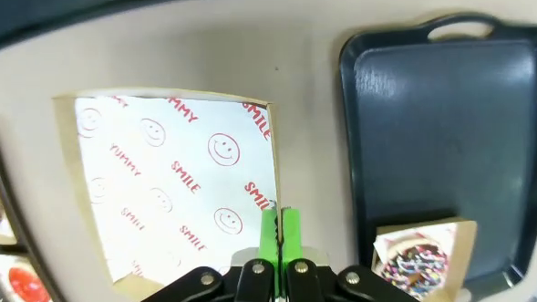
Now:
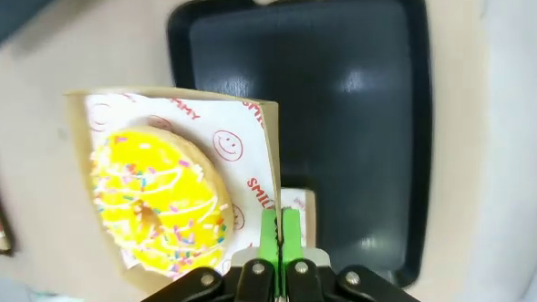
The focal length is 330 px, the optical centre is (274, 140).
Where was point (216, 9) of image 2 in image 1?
[391, 42]
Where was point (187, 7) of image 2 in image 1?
[363, 37]
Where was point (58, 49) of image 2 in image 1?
[151, 78]
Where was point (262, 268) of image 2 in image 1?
on the gripper
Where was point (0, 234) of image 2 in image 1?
out of view
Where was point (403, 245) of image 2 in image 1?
[513, 251]
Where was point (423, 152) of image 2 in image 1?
out of view
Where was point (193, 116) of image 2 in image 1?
moved
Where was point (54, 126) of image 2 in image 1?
hidden
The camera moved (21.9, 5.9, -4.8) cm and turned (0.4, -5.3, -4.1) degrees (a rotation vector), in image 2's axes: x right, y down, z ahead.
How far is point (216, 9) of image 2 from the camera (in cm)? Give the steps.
In image 1: (391, 42)
Lens distortion: too large to triangulate
Depth by eye ~ 34.8 cm
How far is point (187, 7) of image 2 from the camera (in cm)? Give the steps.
In image 1: (363, 37)
Lens distortion: too large to triangulate
Depth by eye ~ 34.0 cm
